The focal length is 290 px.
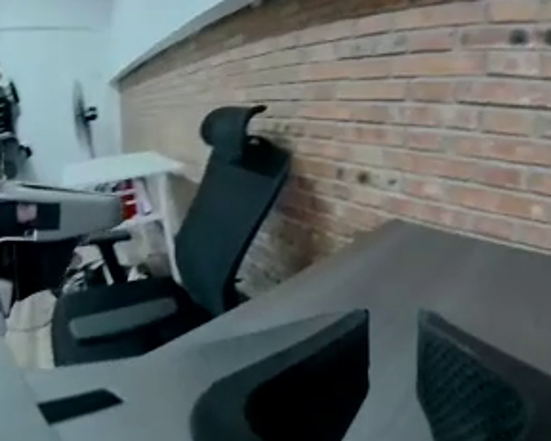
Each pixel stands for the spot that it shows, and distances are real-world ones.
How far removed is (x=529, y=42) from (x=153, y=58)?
252.9cm

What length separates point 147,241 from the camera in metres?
2.335

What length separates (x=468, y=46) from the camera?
1.423 ft

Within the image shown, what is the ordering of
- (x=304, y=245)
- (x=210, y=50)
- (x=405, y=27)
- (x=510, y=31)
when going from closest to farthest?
(x=510, y=31)
(x=405, y=27)
(x=304, y=245)
(x=210, y=50)

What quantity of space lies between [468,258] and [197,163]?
1.551 meters

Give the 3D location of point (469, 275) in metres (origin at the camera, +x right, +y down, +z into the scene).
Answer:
(0.320, 0.107, 0.418)

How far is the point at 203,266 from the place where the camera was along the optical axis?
975 mm

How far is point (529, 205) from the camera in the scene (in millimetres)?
423

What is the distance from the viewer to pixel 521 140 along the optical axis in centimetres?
40.2

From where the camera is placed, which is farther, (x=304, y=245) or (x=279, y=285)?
(x=304, y=245)

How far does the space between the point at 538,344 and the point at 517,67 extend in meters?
0.499

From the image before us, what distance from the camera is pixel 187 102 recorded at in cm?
168.8

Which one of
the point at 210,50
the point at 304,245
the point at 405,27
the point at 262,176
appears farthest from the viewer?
the point at 210,50

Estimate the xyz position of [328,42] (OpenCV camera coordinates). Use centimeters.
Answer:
(12.2, -50.9, 74.1)

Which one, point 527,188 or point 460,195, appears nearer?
point 527,188

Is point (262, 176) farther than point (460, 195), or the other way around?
point (262, 176)

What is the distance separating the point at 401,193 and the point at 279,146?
512 mm

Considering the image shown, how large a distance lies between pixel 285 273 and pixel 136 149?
2.565m

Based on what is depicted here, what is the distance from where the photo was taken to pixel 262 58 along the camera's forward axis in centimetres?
101.5

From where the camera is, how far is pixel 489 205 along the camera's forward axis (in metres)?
0.495

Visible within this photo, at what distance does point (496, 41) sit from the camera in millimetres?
381

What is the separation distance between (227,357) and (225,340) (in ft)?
0.098

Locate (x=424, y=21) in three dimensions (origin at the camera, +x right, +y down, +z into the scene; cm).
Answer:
(30.0, -45.0, 49.5)
